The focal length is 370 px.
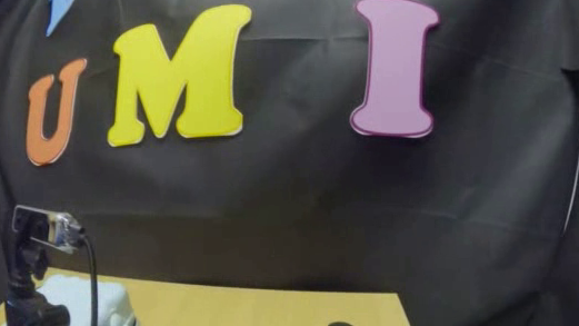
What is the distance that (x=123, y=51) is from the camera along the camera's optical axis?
2.554 ft

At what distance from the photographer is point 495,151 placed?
733mm

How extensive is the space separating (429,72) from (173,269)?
765 mm

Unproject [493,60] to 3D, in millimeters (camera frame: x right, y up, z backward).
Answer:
(425, 297, -708)

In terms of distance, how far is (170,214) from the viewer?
2.663ft

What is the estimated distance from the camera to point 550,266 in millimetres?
752

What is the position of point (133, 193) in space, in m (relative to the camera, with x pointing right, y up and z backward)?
(-0.365, -0.055, -0.813)

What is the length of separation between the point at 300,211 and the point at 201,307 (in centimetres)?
32.1

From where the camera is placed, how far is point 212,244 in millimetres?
812

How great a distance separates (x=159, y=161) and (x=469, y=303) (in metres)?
0.85

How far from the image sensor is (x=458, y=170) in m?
0.74

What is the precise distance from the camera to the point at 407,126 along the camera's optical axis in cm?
72.4

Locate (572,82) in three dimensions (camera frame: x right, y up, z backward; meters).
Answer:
(0.665, 0.301, -0.706)

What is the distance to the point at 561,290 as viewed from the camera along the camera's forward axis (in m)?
0.70

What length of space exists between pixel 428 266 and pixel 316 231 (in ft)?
0.92

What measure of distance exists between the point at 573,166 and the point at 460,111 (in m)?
0.35

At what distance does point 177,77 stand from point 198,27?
13.7 centimetres

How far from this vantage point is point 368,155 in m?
0.75
